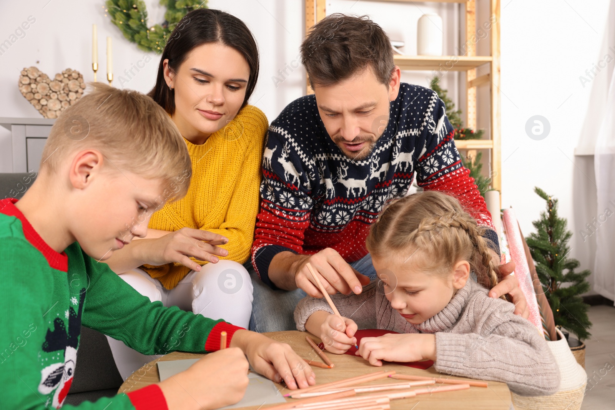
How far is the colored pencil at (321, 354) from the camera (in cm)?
90.6
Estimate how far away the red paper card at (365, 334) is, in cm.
98.0
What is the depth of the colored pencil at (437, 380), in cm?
77.8
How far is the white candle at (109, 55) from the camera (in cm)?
232.6
